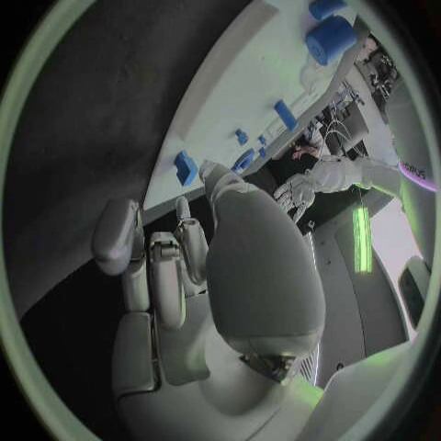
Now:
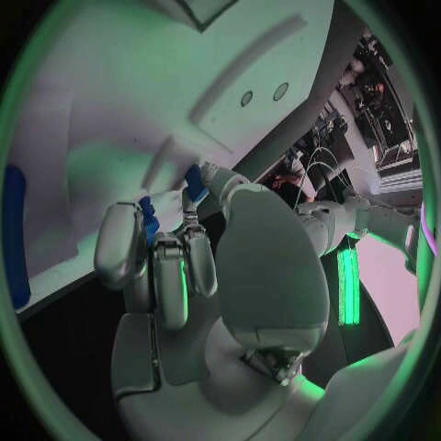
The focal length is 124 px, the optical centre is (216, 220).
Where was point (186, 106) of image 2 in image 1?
[292, 103]
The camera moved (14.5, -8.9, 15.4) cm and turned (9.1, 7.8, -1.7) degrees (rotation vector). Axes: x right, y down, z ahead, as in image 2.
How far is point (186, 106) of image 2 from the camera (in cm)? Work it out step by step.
Same point in image 1: (292, 103)
Lens distortion: too large to triangulate
Depth: about 6.5 cm
